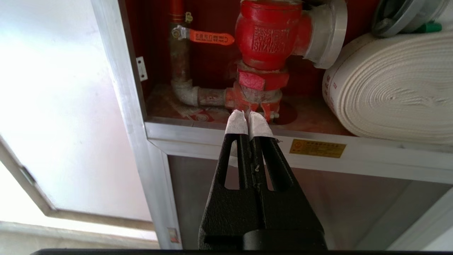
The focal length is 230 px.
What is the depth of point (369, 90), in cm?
37.9
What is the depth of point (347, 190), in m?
0.47
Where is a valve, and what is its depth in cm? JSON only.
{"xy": [272, 33], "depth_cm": 33.8}
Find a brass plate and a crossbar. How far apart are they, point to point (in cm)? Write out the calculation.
Brass plate: at (317, 148), depth ≈ 41.1 cm
Crossbar: at (371, 156), depth ≈ 40.6 cm
Offset across the image ≈ 9.6 cm
Depth offset = 41.1 − 40.6 = 0.5 cm
Straight-line distance = √(offset across the image² + depth offset²) = √(9.6² + 0.5²) = 9.6 cm
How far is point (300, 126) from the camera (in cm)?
43.3
